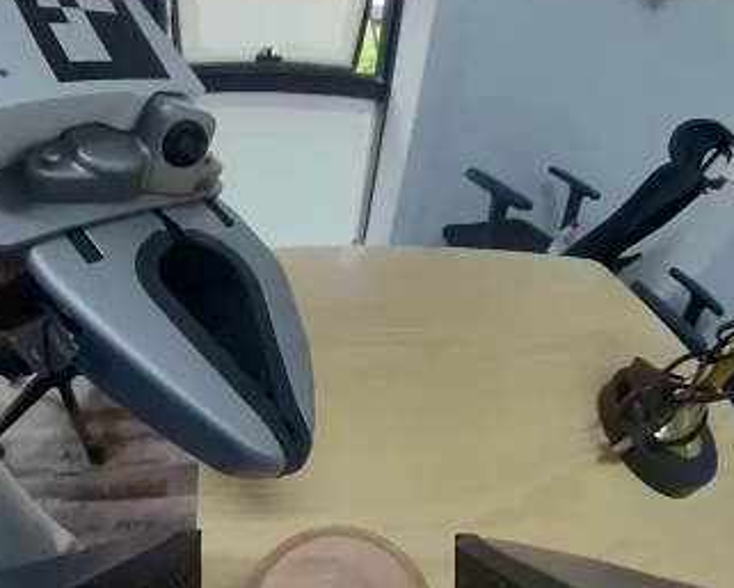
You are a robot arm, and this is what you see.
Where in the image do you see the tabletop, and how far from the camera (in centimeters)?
(497, 360), 31.2 centimetres
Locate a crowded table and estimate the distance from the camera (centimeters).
I don't see a crowded table.
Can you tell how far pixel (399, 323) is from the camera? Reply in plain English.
Estimated at 33.3 centimetres.
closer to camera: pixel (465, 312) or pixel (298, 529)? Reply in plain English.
It looks like pixel (298, 529) is nearer.
